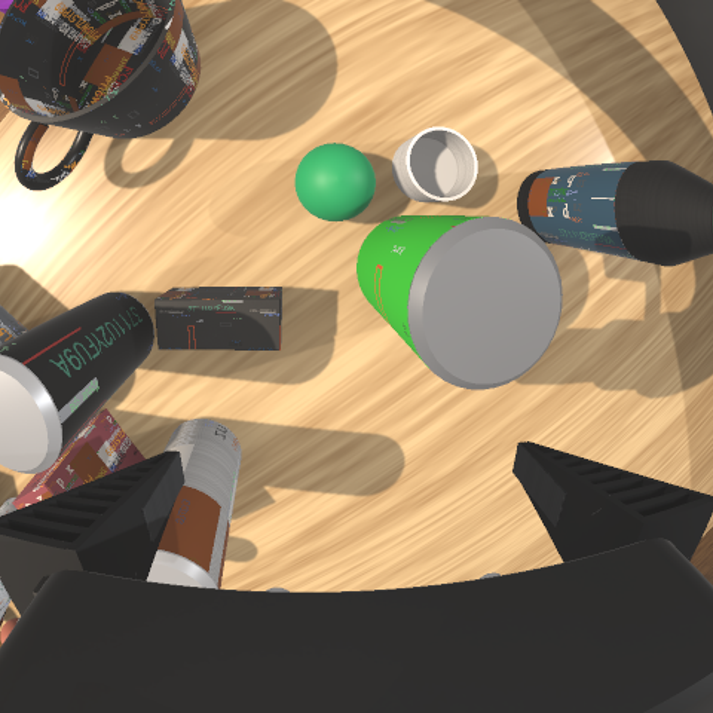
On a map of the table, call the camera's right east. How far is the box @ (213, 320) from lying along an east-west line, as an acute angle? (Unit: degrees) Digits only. 3
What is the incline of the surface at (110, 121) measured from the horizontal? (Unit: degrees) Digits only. 86
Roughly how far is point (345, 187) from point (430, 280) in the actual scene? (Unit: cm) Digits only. 9
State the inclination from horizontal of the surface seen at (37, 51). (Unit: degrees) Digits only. 86
